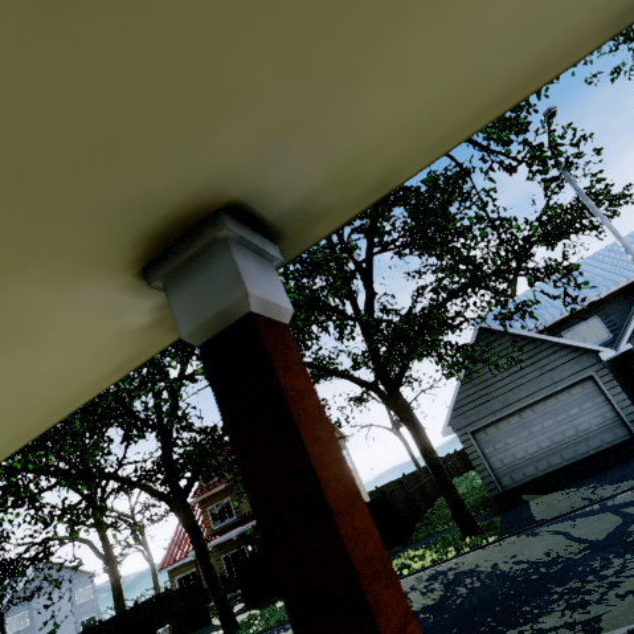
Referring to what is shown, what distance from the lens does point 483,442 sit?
16.8 meters

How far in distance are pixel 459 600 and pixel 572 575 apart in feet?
8.11

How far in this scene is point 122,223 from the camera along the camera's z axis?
28.2 inches

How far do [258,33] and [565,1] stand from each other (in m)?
0.52

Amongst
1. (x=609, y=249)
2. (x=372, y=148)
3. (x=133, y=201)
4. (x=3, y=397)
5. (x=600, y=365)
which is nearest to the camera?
(x=133, y=201)

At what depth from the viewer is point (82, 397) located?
3.99ft

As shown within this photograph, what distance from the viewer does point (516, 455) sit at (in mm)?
16154

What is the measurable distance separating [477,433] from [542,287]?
602 inches

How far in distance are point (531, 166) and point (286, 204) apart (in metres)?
13.9

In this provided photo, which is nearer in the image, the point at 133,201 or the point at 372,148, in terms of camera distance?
the point at 133,201

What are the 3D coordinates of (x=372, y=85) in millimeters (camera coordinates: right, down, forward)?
(89, -368, 675)

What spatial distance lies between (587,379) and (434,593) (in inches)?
399

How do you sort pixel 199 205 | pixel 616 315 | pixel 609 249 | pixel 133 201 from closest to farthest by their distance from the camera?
1. pixel 133 201
2. pixel 199 205
3. pixel 616 315
4. pixel 609 249

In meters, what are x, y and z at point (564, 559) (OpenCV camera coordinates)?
(4.99, 4.88, 8.36)

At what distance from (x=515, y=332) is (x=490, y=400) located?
288 centimetres

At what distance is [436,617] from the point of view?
8553 mm

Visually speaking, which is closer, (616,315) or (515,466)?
(515,466)

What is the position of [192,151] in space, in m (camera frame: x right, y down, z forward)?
(-0.19, -0.25, 0.65)

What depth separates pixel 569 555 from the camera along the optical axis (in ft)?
27.7

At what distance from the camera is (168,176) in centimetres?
67

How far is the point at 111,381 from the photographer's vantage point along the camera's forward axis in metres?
1.20

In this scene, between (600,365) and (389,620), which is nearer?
(389,620)

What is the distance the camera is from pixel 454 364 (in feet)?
37.4
